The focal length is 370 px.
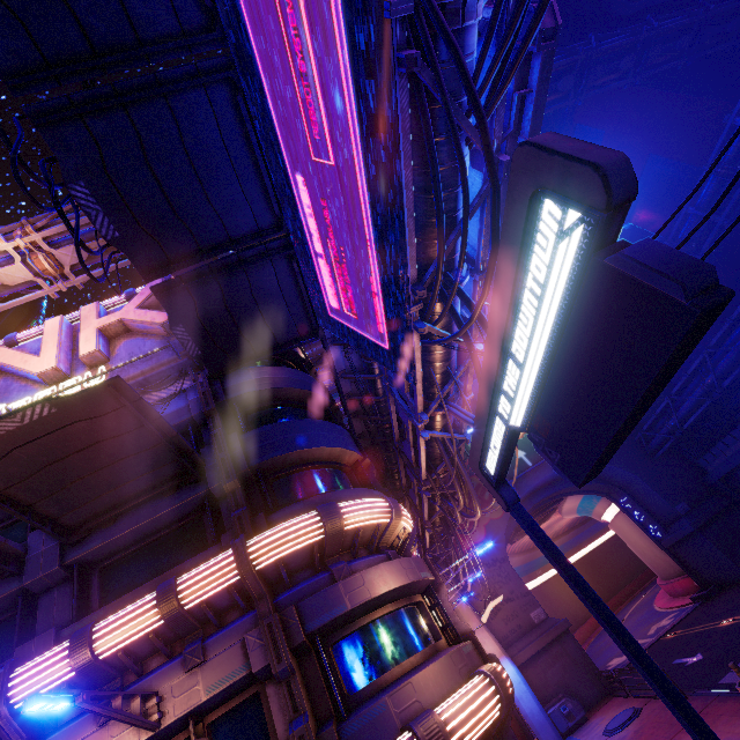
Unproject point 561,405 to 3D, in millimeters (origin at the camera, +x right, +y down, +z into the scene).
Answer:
(1868, 344, 3611)

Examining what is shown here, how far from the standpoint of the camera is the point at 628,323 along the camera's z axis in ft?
8.44

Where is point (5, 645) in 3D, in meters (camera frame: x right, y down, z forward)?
(-9.38, 7.09, 9.52)

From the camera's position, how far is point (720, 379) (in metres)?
23.9

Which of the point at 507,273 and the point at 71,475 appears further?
the point at 71,475

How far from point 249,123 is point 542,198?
8457 mm

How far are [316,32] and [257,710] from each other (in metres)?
12.9

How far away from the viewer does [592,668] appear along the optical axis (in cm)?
2295

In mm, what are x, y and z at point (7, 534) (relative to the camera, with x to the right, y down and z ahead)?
(-11305, 5138, 11539)

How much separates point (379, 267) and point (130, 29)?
6567 mm

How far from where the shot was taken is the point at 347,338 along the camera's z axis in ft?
39.1

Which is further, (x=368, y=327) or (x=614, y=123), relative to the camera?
(x=614, y=123)

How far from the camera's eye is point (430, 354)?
10.6m

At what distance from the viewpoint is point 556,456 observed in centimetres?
407

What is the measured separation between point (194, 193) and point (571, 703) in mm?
30309

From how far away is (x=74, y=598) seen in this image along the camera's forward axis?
9.50 m

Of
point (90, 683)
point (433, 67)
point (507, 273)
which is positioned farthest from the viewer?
point (90, 683)

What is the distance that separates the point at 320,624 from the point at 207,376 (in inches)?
364

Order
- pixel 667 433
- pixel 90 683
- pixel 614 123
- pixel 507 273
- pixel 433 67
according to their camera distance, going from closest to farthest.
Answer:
pixel 507 273
pixel 433 67
pixel 90 683
pixel 667 433
pixel 614 123

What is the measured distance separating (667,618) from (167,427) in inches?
1608

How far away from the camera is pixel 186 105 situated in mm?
8211

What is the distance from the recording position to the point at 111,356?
13711 mm

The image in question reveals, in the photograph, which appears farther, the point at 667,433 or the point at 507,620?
the point at 667,433
